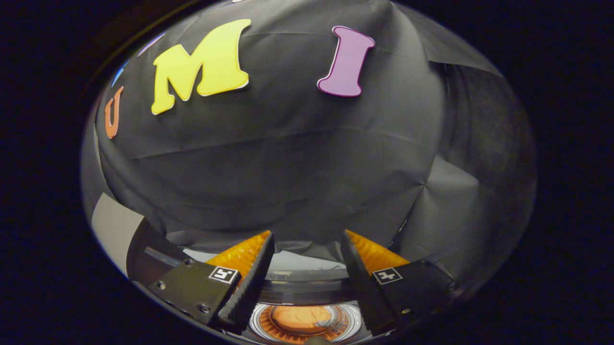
Question: how far the spot at pixel [208, 230] from the black cloth wall at [288, 158]
Reply in plain English.
Answer: Just about 682 mm.

Question: Please verify whether the lens is less than 200 mm from the black cloth wall at [288, 158].
Answer: no

Question: Report the depth difference of the spot at pixel [265, 214] with respect to the spot at pixel [219, 260]. Reply in plain English.
Answer: Approximately 555 mm.

Question: The spot at pixel [279, 156] and the spot at pixel [312, 213]: which of them is farther from the lens? Reply in plain English.
Answer: Farther: the spot at pixel [312, 213]

Question: Which sits in front relative to the camera, the spot at pixel [208, 230] or the spot at pixel [406, 190]? Reply in plain English.
Answer: It looks like the spot at pixel [406, 190] is nearer.

Question: In this picture, how far from the camera is the spot at pixel [360, 168]? Reply in plain English.
Answer: Maybe 513 mm.

